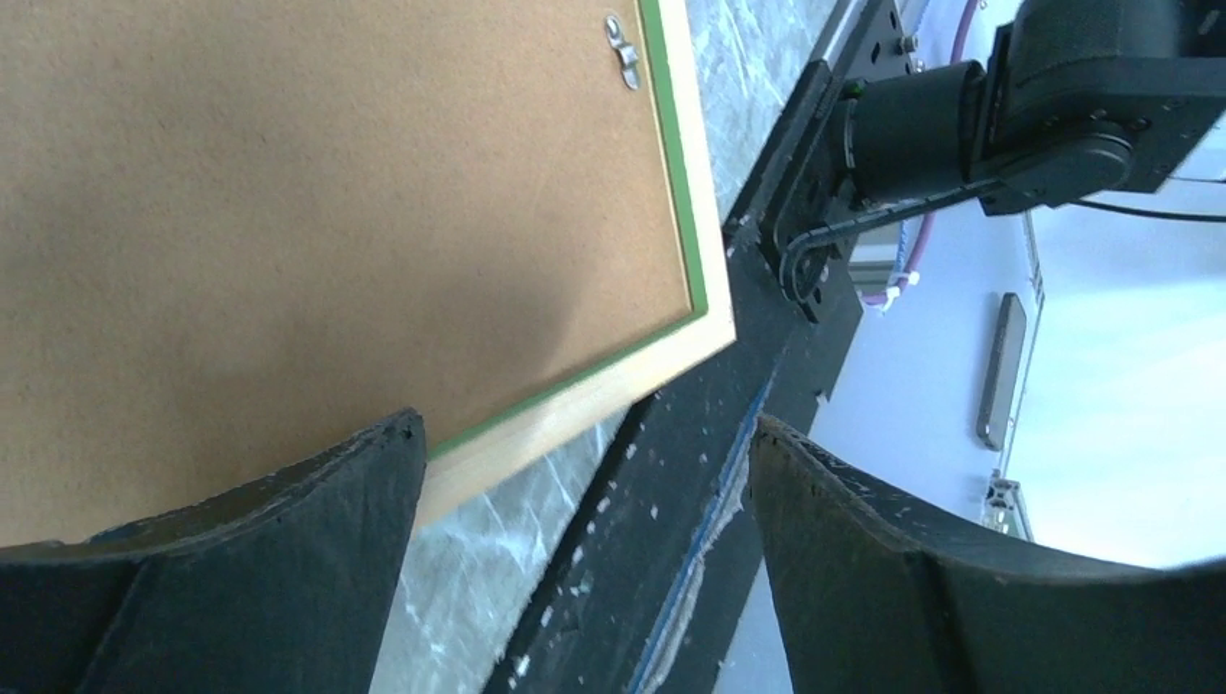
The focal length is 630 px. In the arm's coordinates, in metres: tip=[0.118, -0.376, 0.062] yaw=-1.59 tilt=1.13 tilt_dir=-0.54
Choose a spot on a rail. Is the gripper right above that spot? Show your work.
Rail: at (607, 382)
Going straight down, the gripper lands at: (509, 415)
Error right in the picture: about 0.037 m
Error up in the picture: about 0.009 m
Picture right, in the arm's axes = (cos(yaw), sin(yaw)) = (cos(-1.59), sin(-1.59)) = (-0.019, -1.000)
Picture up, in the arm's axes = (-sin(yaw), cos(yaw)) = (1.000, -0.019)
Move = error right * picture right + error up * picture up = 0.037 * (-0.019, -1.000) + 0.009 * (1.000, -0.019) = (0.008, -0.037) m
Goal = tip + move = (0.118, -0.376) + (0.008, -0.037) = (0.126, -0.413) m
Length of the move = sqrt(0.008^2 + (-0.037)^2) = 0.038 m
Lined up (within 0.02 m)? 0.038 >= 0.02, so no
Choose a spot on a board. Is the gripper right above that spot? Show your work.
Board: at (318, 203)
Going straight down, the gripper lands at: (509, 415)
Error right in the picture: about -0.050 m
Error up in the picture: about 0.049 m
Picture right, in the arm's axes = (cos(yaw), sin(yaw)) = (cos(-1.59), sin(-1.59)) = (-0.019, -1.000)
Picture up, in the arm's axes = (-sin(yaw), cos(yaw)) = (1.000, -0.019)
Move = error right * picture right + error up * picture up = -0.050 * (-0.019, -1.000) + 0.049 * (1.000, -0.019) = (0.050, 0.049) m
Goal = tip + move = (0.118, -0.376) + (0.050, 0.049) = (0.168, -0.327) m
Length of the move = sqrt(0.050^2 + 0.049^2) = 0.070 m
Lined up (within 0.02 m)? 0.070 >= 0.02, so no
